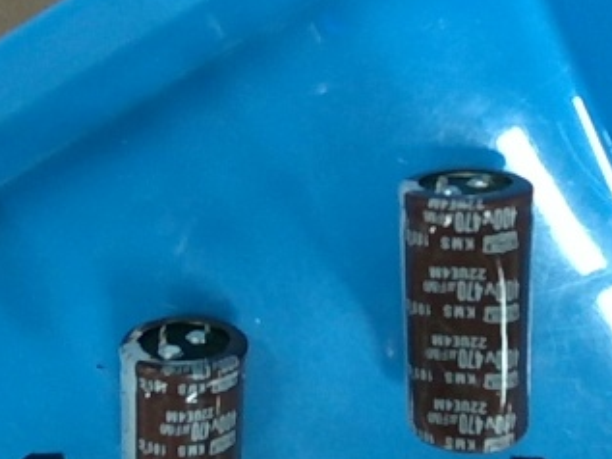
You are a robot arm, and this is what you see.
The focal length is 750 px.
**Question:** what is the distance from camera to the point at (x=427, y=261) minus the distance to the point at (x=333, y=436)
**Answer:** -0.045 metres

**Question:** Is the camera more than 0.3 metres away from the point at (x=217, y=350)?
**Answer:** No

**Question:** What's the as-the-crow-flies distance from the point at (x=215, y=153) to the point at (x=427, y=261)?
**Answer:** 0.058 metres

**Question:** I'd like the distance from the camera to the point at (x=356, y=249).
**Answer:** 0.187 metres

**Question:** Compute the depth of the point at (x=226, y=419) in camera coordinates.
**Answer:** 0.178 metres

